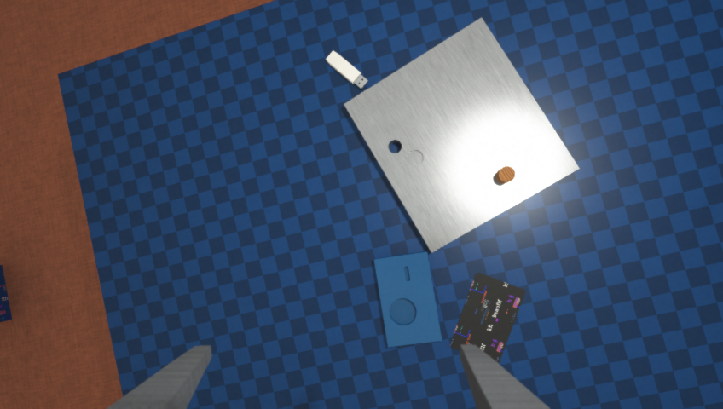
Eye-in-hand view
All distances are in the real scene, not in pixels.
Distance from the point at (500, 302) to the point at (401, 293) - 11 centimetres
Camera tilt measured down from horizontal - 81°
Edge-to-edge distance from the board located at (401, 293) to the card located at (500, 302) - 1 centimetre
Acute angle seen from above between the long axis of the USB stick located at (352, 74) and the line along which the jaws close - 42°
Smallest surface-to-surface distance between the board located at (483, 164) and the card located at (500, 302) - 4 centimetres
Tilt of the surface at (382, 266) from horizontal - 0°
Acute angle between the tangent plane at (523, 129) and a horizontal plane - 0°
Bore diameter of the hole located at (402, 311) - 3 centimetres
